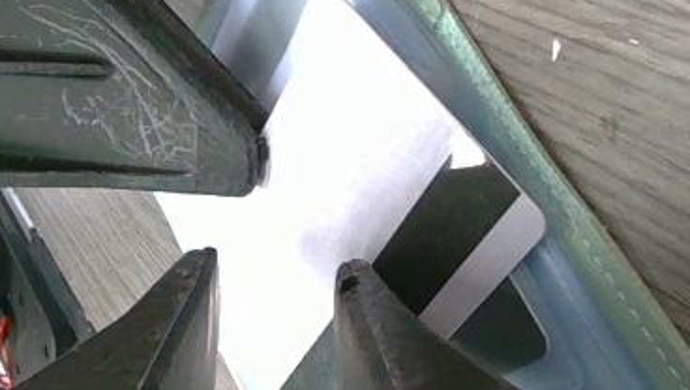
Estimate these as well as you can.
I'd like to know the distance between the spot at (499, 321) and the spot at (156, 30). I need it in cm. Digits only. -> 8.4
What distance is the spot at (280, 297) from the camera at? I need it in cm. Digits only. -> 17.4
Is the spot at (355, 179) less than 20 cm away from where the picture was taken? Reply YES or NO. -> YES
